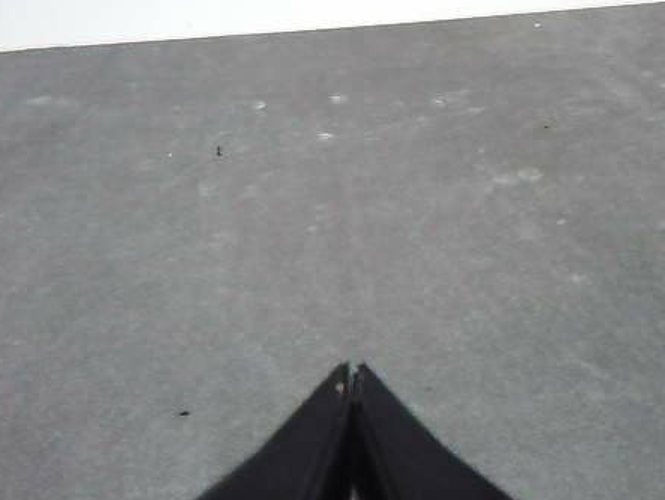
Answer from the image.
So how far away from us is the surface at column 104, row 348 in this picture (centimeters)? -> 31.3 centimeters
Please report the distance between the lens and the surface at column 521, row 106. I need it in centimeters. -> 51.4 centimeters
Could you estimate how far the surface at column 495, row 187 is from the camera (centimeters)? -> 41.5 centimeters
